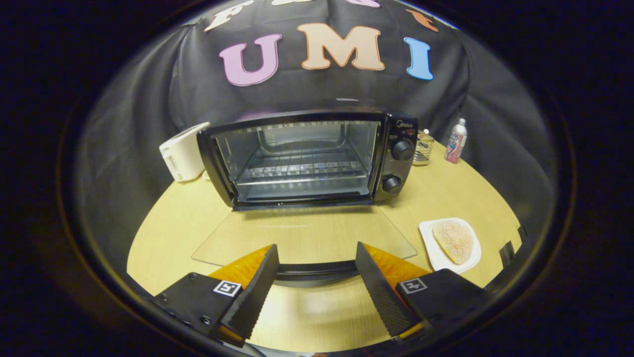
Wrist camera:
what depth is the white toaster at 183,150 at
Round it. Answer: About 35 cm from the camera.
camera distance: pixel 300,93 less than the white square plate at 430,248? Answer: No.
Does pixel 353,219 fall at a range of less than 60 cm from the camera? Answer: Yes.
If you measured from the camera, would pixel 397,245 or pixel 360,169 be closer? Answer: Pixel 397,245 sits closer.
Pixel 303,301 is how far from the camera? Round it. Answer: Its depth is about 17 cm.
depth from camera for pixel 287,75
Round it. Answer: Looks like 50 cm.
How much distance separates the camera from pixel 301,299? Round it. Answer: Depth: 17 cm.
